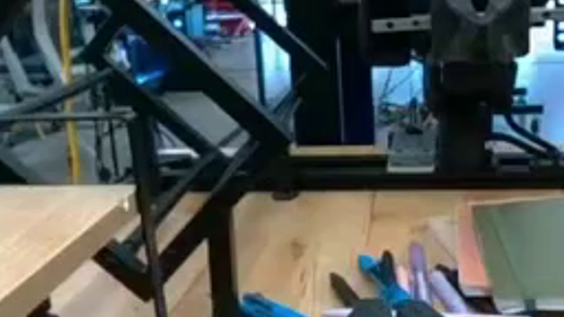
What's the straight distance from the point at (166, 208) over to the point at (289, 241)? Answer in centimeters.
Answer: 16.7 cm
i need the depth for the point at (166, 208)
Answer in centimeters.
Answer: That's 47.0 cm.
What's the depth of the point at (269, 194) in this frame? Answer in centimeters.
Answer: Estimated at 73.1 cm.
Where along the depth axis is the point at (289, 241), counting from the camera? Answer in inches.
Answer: Around 24.0 in.
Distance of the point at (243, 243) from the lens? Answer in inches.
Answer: 24.1 in.
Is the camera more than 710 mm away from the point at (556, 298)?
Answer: No.
